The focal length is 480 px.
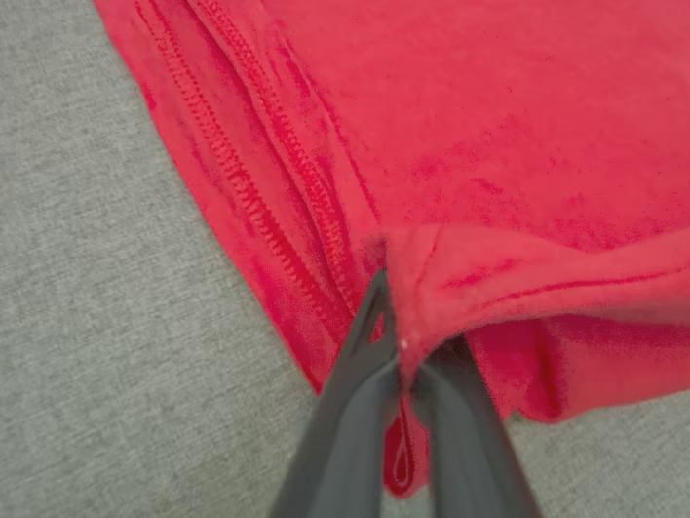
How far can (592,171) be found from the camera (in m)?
0.16

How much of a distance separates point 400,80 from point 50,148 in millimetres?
108

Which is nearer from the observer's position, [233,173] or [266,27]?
[233,173]

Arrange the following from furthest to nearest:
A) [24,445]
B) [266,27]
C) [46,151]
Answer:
[266,27] → [46,151] → [24,445]

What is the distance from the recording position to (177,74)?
14.6 cm

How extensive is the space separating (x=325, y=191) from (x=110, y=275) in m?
0.06

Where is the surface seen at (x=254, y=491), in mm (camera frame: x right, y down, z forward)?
(-21, 55, 114)

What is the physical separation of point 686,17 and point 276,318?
8.33 inches

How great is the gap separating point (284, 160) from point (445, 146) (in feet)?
0.18

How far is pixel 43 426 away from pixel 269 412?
51 millimetres

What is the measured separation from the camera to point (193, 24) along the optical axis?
0.503 ft

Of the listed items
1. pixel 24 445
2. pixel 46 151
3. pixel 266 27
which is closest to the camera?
pixel 24 445

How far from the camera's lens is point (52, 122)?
0.14 metres

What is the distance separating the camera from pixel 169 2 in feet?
0.51

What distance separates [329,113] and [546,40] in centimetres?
9.2

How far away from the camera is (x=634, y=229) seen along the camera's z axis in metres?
0.15

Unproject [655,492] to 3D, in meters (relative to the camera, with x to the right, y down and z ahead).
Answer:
(0.088, 0.067, 0.125)

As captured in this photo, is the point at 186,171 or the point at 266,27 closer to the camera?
the point at 186,171

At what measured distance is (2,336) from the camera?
0.12 meters

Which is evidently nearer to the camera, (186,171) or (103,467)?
(103,467)

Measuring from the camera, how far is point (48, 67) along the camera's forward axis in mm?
145

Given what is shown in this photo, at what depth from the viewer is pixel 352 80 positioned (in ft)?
0.52

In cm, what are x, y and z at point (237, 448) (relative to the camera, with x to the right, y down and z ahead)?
(-2.6, 4.6, 11.6)
